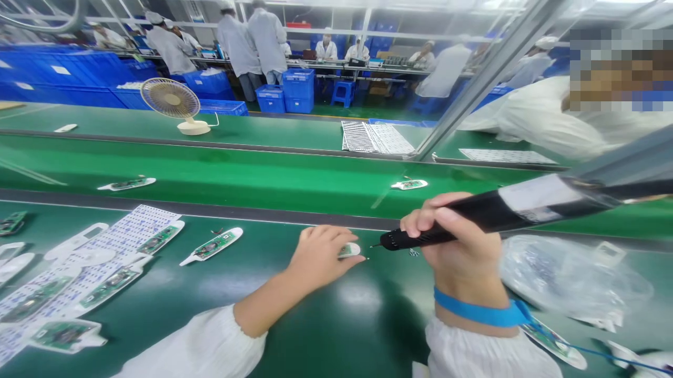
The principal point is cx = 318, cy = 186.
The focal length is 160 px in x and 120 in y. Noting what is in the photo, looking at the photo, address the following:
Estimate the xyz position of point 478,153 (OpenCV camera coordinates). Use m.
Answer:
(0.647, -0.180, 0.659)

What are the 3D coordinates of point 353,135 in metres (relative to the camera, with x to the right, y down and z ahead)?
(0.142, -0.293, 0.689)

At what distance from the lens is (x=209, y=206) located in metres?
0.40

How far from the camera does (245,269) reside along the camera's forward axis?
30.6cm

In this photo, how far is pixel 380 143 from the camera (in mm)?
663

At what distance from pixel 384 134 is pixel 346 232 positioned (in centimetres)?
66.0

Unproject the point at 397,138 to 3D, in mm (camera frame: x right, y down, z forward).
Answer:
(338, -282, 710)

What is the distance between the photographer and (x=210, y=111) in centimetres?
179.0

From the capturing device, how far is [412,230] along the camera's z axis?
18.9 cm

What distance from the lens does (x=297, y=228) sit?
0.37 metres

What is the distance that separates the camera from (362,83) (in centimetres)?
344.7

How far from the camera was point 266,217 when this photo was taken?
1.236 feet

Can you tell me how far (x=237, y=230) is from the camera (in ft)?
1.13
